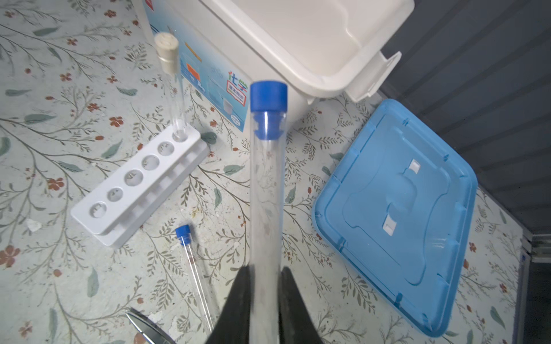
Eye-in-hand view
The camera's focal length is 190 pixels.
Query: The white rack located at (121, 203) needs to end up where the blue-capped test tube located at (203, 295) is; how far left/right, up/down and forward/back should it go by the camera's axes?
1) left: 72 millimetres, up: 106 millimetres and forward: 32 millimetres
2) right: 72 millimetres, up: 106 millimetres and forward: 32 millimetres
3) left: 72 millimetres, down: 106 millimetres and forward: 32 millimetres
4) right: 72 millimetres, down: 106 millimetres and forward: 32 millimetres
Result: 4)
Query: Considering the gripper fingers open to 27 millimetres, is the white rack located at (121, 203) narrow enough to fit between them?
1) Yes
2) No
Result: 2)
